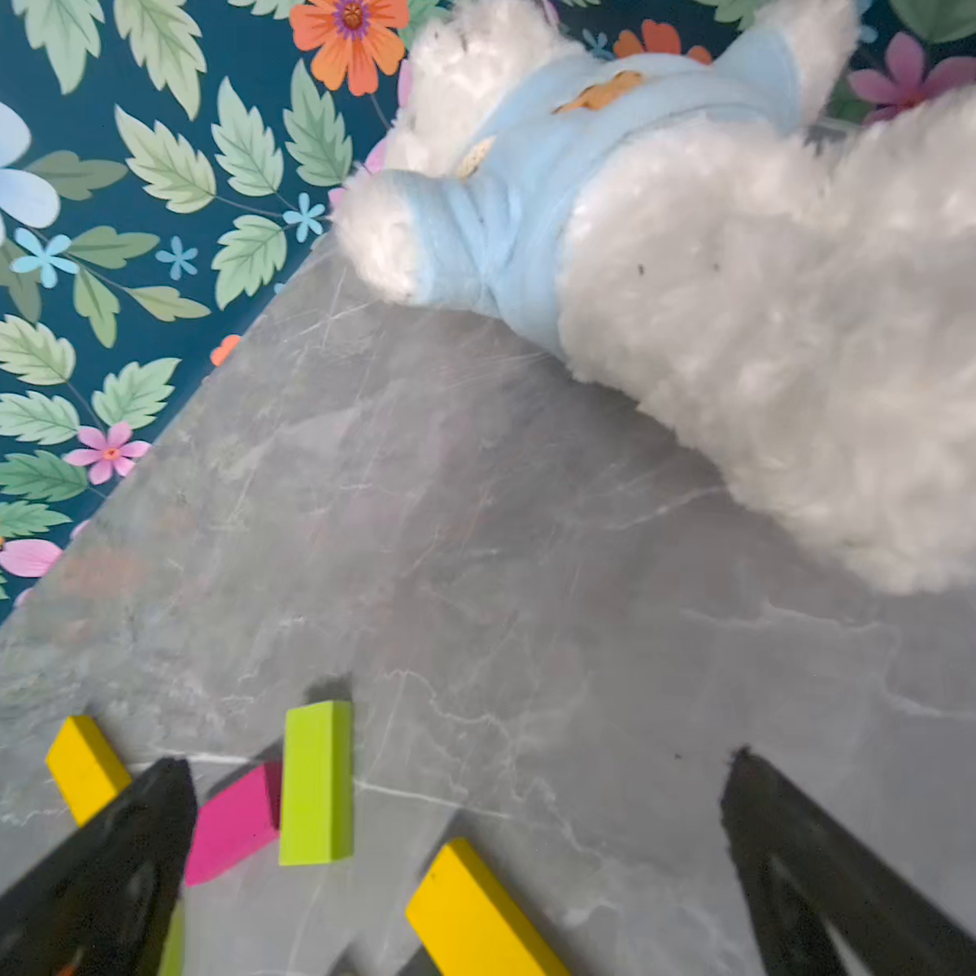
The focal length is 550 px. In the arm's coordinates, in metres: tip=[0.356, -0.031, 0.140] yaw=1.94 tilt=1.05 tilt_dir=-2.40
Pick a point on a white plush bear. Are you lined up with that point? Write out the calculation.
White plush bear: pixel (855, 310)
Spot straight below the gripper: (637, 789)
Offset right in the picture ≈ 0.084 m
Offset up in the picture ≈ 0.080 m
Picture right, in the arm's axes = (cos(yaw), sin(yaw)) = (cos(1.94), sin(1.94)) = (-0.361, 0.933)
Picture up, in the arm's axes = (-sin(yaw), cos(yaw)) = (-0.933, -0.361)
Move = offset right × picture right + offset up × picture up = 0.084 × (-0.361, 0.933) + 0.080 × (-0.933, -0.361) = (-0.105, 0.049) m
Target = tip + move = (0.356, -0.031) + (-0.105, 0.049) = (0.251, 0.018) m
Distance to move = √((-0.105)² + 0.049²) = 0.116 m
Lined up (within 0.02 m)? 0.116 ≥ 0.02, so no
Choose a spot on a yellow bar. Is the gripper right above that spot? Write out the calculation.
Yellow bar: pixel (470, 923)
Spot straight below the gripper: (637, 789)
Offset right in the picture ≈ -0.060 m
Offset up in the picture ≈ -0.040 m
Picture right, in the arm's axes = (cos(yaw), sin(yaw)) = (cos(1.94), sin(1.94)) = (-0.361, 0.933)
Picture up, in the arm's axes = (-sin(yaw), cos(yaw)) = (-0.933, -0.361)
Move = offset right × picture right + offset up × picture up = -0.060 × (-0.361, 0.933) + (-0.040) × (-0.933, -0.361) = (0.059, -0.042) m
Target = tip + move = (0.356, -0.031) + (0.059, -0.042) = (0.415, -0.073) m
Distance to move = √(0.059² + (-0.042)²) = 0.072 m
Lined up (within 0.02 m)? 0.072 ≥ 0.02, so no
